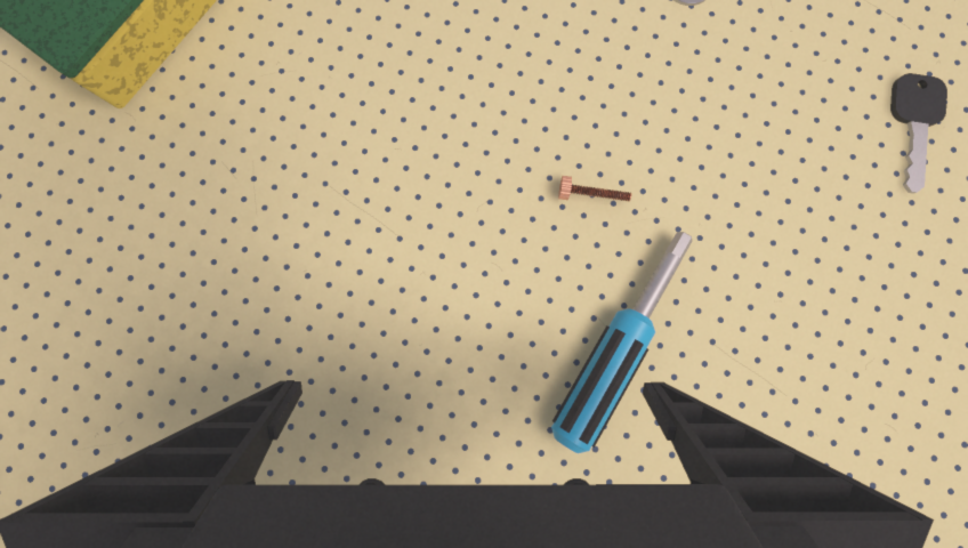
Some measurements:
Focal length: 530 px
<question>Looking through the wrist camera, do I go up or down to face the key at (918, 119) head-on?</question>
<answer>Up.</answer>
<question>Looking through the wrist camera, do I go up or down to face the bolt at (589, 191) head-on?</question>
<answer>Up.</answer>
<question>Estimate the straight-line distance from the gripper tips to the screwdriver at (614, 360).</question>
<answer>6.8 cm.</answer>
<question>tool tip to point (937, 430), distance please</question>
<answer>19.3 cm.</answer>
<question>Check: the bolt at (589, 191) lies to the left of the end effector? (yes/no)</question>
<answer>No.</answer>
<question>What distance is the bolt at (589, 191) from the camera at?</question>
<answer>21.5 cm.</answer>
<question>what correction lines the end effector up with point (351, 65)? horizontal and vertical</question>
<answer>5.2 cm left and 8.8 cm up.</answer>
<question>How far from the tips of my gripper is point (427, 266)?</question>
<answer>7.8 cm.</answer>
